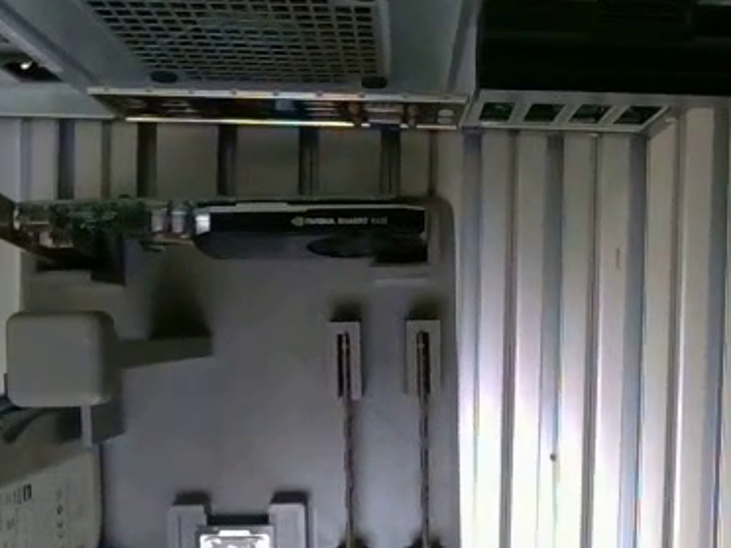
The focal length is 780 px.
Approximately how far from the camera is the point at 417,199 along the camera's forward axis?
37.6 cm

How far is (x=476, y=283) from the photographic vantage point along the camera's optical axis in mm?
373

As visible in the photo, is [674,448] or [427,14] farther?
[674,448]

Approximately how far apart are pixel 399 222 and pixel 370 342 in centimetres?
8.3

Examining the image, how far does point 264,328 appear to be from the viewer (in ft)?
1.21

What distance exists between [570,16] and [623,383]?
7.92 inches

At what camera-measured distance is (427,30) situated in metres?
0.26

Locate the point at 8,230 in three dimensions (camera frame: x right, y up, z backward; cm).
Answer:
(-13.2, 1.6, -29.4)

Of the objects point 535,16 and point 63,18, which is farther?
point 63,18

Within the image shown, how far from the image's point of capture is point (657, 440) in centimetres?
36.6

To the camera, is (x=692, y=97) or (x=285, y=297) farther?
(x=285, y=297)

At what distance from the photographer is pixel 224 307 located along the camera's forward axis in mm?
370

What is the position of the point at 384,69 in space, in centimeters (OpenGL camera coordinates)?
(0.7, 7.5, -29.6)

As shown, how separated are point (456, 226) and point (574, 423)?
0.363 feet

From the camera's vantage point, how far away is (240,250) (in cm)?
32.9

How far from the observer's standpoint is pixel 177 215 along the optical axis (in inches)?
12.15

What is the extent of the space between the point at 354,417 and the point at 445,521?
6.6 cm
